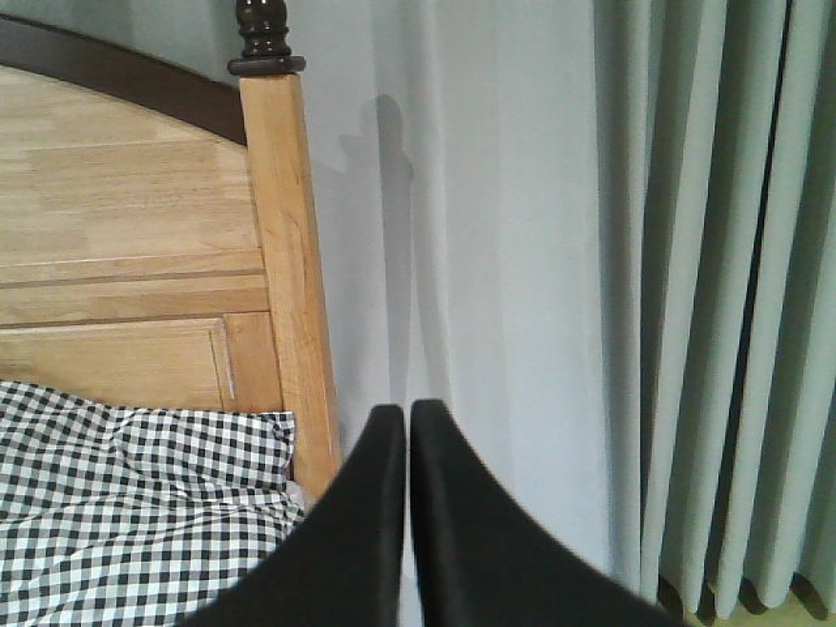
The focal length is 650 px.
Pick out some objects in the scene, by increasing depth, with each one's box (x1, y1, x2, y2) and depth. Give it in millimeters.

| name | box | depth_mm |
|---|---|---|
| black white checkered bedsheet | [0, 381, 303, 626] | 752 |
| wooden bed headboard | [0, 0, 340, 496] | 836 |
| light green curtain | [640, 0, 836, 617] | 1033 |

